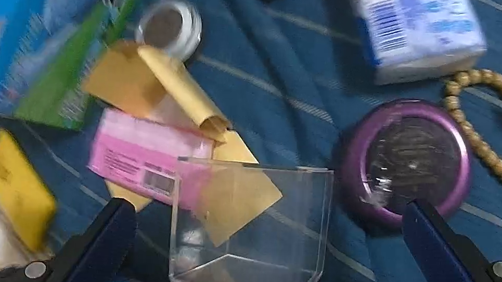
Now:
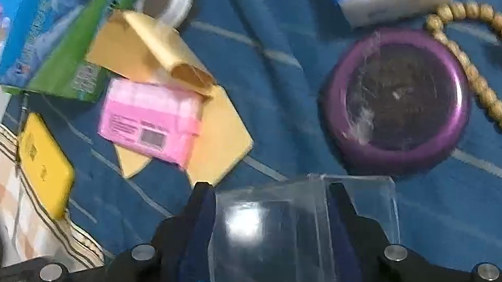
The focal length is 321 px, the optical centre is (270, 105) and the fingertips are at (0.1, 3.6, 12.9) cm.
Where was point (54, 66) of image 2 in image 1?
[41, 91]
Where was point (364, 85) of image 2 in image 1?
[383, 154]
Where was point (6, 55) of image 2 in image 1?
out of view
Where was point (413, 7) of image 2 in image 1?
[438, 72]
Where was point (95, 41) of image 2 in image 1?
[91, 67]
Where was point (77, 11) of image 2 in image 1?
[70, 31]
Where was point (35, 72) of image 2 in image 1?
[21, 98]
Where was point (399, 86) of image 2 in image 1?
[415, 157]
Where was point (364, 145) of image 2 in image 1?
[380, 209]
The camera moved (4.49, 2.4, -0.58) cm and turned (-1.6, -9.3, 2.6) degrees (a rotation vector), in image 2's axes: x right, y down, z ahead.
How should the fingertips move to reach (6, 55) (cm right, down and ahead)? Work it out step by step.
In image 1: out of view, so can't triangulate
Depth ~ 17.4 cm
Right of the camera ~ -19.4 cm
Down from the camera ~ -3.7 cm
Offset = (right, down, depth) - fingertips = (-19.4, -3.7, 17.4) - (0.1, 3.6, 12.9) = (-19.5, -7.3, 4.5) cm
Would closing now pinch that exact spot? no
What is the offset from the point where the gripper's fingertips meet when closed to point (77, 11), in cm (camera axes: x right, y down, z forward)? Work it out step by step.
In image 1: (70, 31)
Lens distortion: too large to triangulate
Depth ~ 22.2 cm
Right of the camera ~ -16.0 cm
Down from the camera ~ -7.8 cm
Offset = (right, down, depth) - fingertips = (-16.0, -7.8, 22.2) - (0.1, 3.6, 12.9) = (-16.1, -11.4, 9.3) cm
Would closing now pinch that exact spot? no
